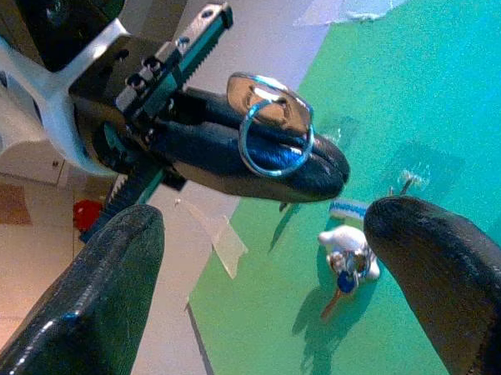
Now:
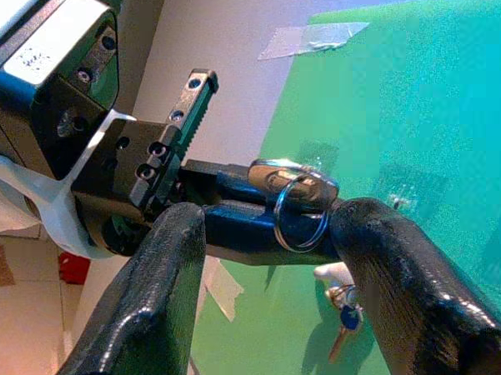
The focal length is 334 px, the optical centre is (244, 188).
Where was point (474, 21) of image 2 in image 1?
out of view
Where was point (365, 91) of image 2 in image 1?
[397, 66]
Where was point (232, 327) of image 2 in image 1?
[234, 284]
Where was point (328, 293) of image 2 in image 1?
[328, 258]
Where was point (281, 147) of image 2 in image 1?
hidden
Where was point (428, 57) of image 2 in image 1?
[467, 35]
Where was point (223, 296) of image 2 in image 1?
[228, 254]
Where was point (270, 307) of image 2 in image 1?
[272, 268]
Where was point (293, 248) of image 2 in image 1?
moved
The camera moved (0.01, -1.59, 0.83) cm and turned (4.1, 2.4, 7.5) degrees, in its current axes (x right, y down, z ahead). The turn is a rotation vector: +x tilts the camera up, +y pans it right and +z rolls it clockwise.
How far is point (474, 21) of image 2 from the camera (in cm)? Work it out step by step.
In image 1: out of view, so can't triangulate
Estimated depth ~ 24.2 cm
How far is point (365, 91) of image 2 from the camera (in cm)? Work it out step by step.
In image 1: (397, 66)
Lens distortion: small
Without the rotation = (397, 66) rotated by (-4.1, -2.4, -7.5) degrees = (362, 77)
Parallax in y = 77 - 91 = -14 px
Pixels from centre = 77 - 188 = -111 px
Depth = (focal length * move down - pixels from centre * move ahead) / parallax = (334 * (-1.59) - (-111) * 0.83) / (-14) = (-531.06 - (-92.13)) / (-14) = -438.93 / (-14) = 31.4 cm
